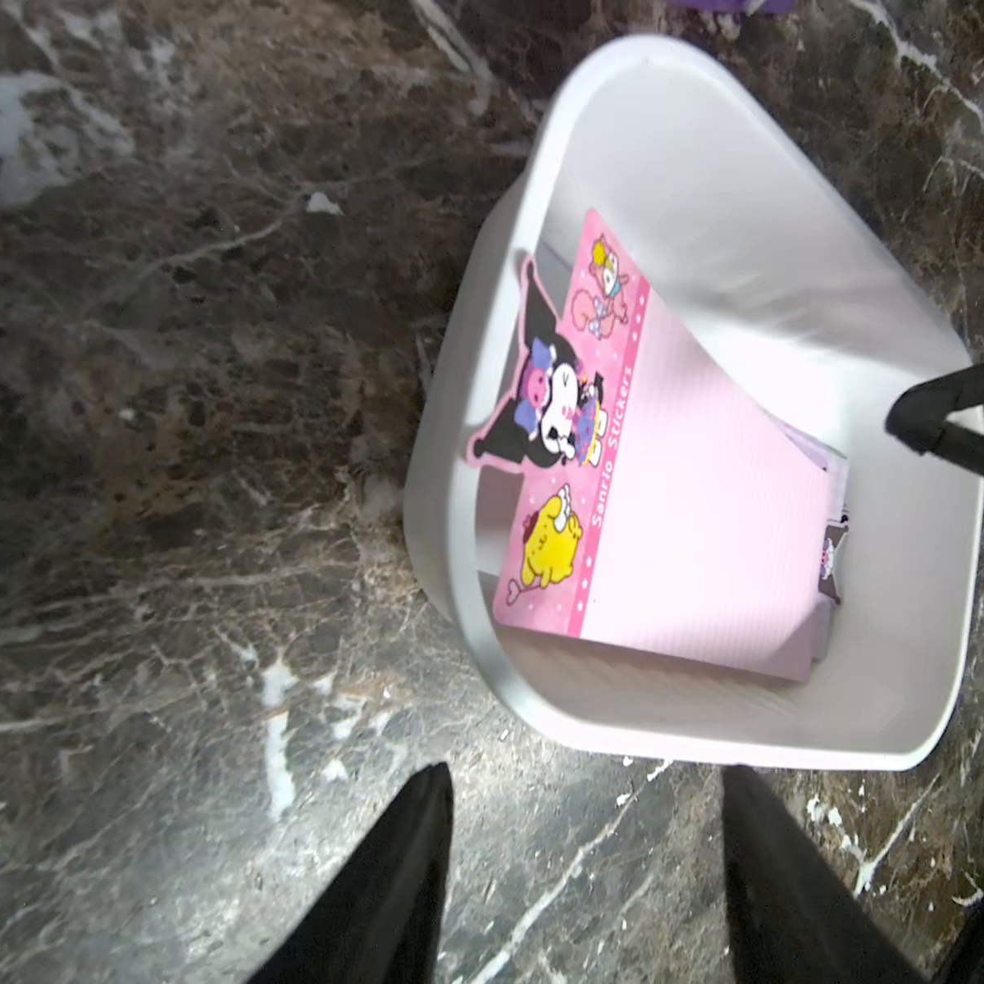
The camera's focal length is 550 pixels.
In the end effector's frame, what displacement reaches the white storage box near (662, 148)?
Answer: 26mm right, 96mm up, 124mm forward
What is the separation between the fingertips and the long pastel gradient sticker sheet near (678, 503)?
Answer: 132mm
